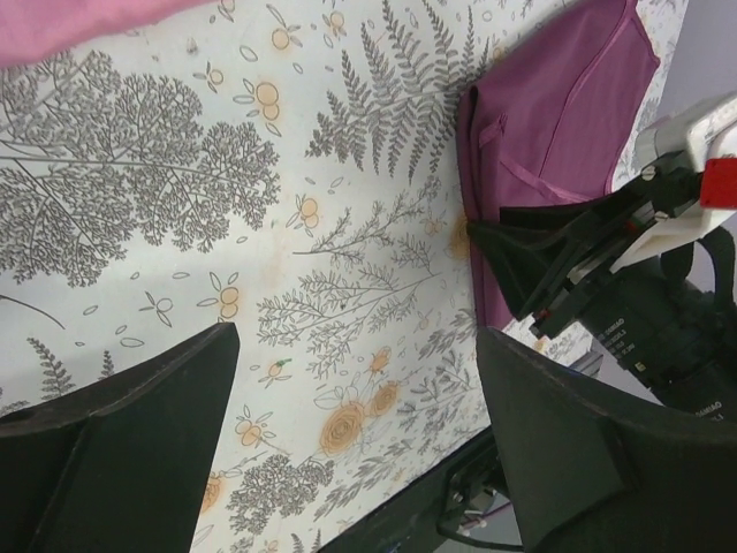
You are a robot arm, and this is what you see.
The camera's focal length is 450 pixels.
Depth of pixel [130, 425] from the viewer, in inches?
3

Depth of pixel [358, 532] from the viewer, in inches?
15

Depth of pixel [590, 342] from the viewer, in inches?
26

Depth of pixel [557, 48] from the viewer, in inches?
13

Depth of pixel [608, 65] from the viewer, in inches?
16

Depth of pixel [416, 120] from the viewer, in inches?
11

